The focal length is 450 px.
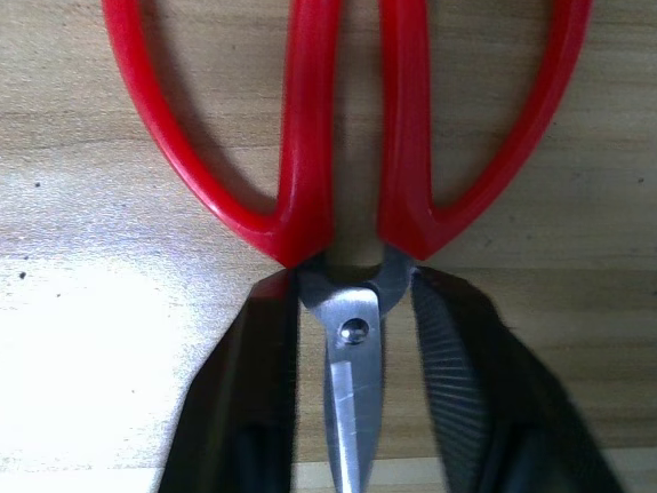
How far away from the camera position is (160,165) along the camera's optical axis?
0.096 meters

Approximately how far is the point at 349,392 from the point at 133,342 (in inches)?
2.16

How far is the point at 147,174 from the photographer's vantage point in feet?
0.315

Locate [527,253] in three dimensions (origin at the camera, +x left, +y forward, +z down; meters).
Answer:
(-0.051, 0.115, 0.002)

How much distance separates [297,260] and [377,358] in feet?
0.108

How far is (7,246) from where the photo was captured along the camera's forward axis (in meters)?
0.097

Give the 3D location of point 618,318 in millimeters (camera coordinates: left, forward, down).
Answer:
(-82, 128, 21)

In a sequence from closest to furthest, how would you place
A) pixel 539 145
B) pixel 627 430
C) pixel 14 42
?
pixel 14 42
pixel 539 145
pixel 627 430

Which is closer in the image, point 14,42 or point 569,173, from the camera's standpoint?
point 14,42

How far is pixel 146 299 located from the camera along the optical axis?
106mm

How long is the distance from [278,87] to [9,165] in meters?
0.059

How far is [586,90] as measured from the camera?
10.5 centimetres

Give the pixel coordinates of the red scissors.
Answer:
(310, 116)

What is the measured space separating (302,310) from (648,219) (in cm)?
9.5

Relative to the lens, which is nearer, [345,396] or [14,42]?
[14,42]

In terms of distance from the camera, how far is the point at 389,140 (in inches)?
3.79

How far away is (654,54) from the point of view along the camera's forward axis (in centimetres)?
10.5

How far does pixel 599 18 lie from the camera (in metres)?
0.100
